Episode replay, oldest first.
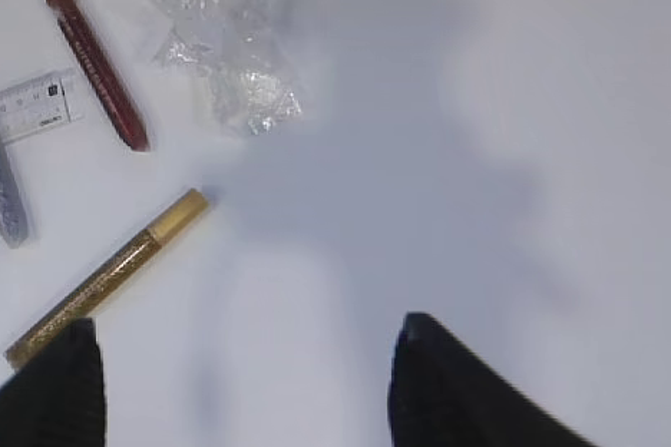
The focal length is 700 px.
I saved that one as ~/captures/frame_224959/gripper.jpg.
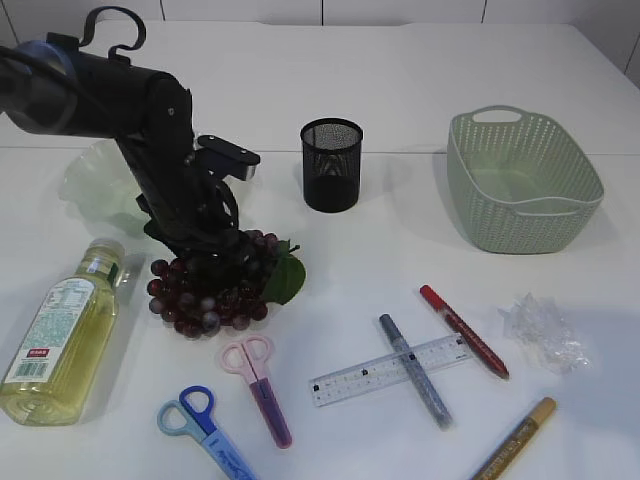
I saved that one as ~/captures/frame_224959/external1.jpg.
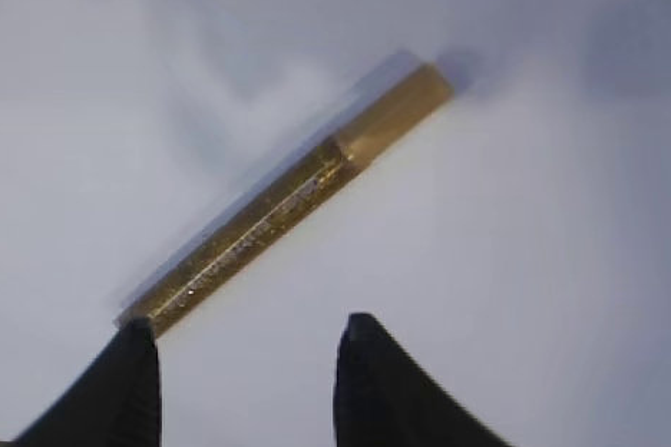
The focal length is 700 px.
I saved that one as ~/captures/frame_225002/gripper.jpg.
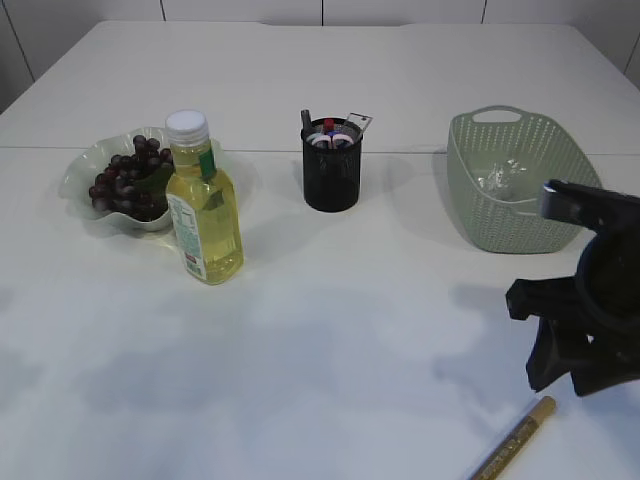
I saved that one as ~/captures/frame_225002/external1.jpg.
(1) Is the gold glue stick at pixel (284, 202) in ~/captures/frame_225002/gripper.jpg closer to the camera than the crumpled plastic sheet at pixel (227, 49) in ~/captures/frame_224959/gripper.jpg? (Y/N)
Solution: Y
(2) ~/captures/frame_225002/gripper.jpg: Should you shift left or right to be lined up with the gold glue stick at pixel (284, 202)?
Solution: right
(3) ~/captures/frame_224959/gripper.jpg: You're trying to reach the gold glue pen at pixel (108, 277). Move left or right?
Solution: left
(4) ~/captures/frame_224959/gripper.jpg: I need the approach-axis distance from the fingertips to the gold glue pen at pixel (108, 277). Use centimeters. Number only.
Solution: 21.0
